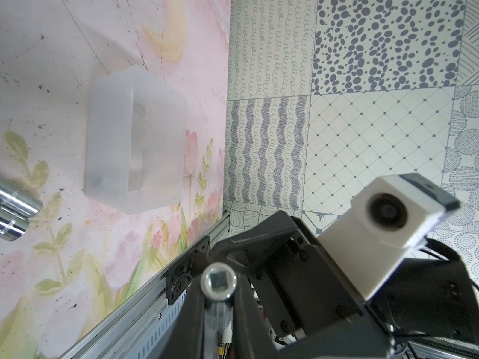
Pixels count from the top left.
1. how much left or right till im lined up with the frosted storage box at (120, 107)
3.9 in left
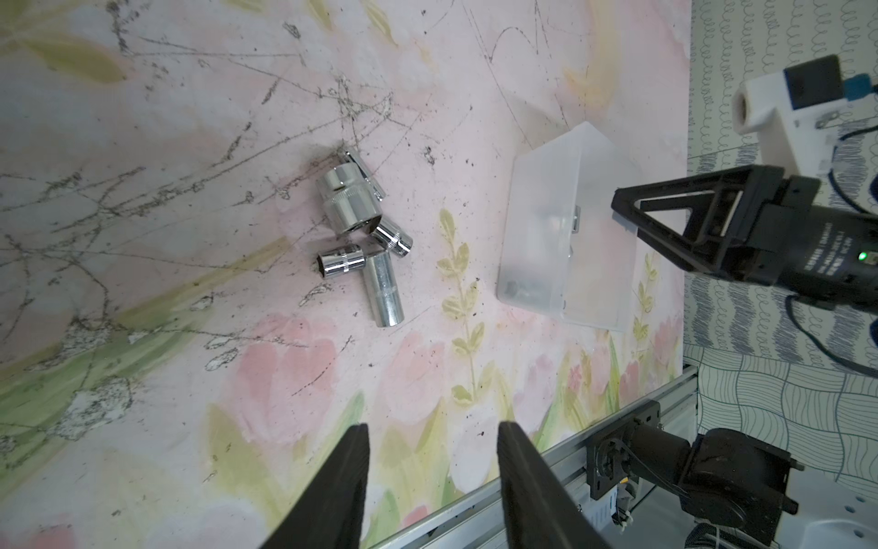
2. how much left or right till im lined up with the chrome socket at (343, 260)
2.1 in left
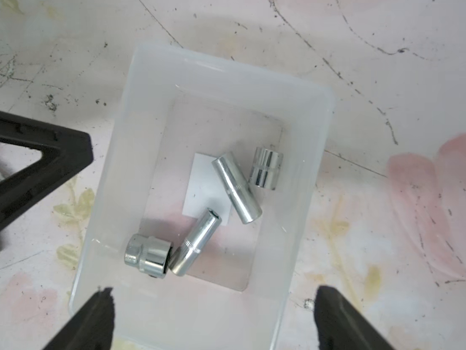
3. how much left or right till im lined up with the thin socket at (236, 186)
0.7 in right
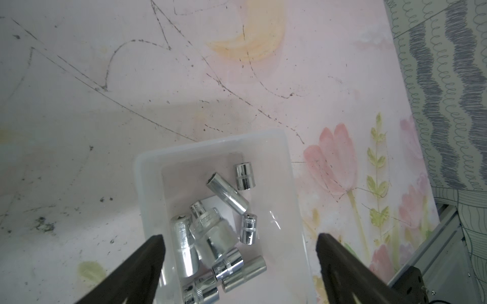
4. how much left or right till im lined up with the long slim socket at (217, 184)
0.9 in left
